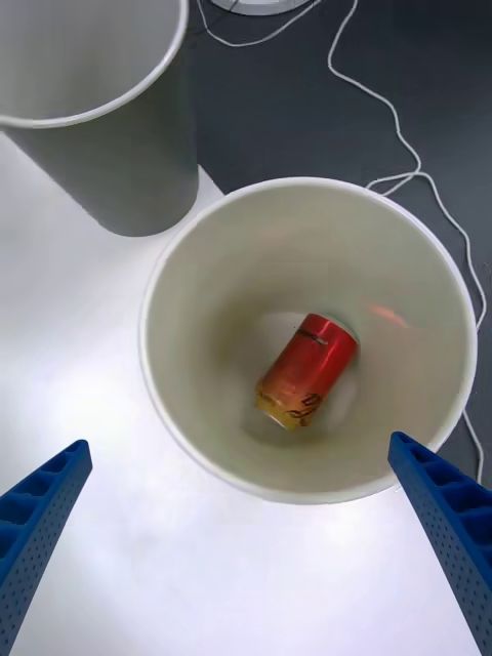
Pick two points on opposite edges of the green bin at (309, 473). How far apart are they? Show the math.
Real span ≈ 20.7 cm
Opposite edges: (308, 178), (308, 503)
Span in the image = 503 - 178 = 325 px
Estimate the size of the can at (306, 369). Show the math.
Real span ≈ 11.7 cm
Opposite edges: (272, 418), (338, 324)
Span in the image = sqrt((338 - 272)^2 + (418 - 324)^2) = 115 px
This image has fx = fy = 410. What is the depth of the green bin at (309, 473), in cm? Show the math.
Distance = focal length * real span / span in the image = 410 * 20.7 / 325 = 26.1 cm
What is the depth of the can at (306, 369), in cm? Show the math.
Distance = focal length * real span / span in the image = 410 * 11.7 / 115 = 41.7 cm
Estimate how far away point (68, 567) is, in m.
0.431
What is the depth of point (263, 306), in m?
0.458
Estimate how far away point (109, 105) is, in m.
0.296
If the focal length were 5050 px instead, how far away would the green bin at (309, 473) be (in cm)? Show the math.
Distance = focal length * real span / span in the image = 5050 * 20.7 / 325 = 321.6 cm
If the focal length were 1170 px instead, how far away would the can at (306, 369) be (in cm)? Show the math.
Distance = focal length * real span / span in the image = 1170 * 11.7 / 115 = 119.0 cm
